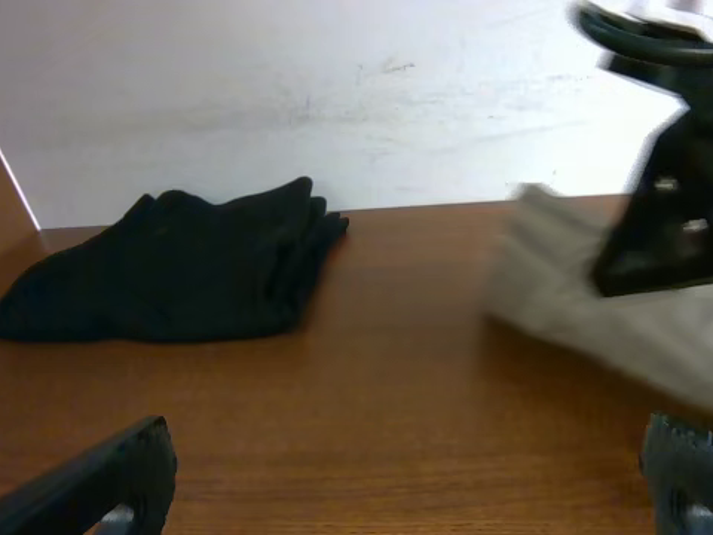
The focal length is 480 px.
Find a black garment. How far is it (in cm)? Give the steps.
Position in the image: (196, 274)
Opposite edges: (15, 282), (327, 253)
Size in the image = √((327 − 15)² + (282 − 253)²) = 313 px
Actual size ≈ 30.4 cm
Distance from the camera = focal length × actual size / size in the image = 480 × 30.4 / 313 = 46.6 cm
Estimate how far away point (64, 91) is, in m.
0.577
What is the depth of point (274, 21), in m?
0.528
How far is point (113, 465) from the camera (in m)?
0.076
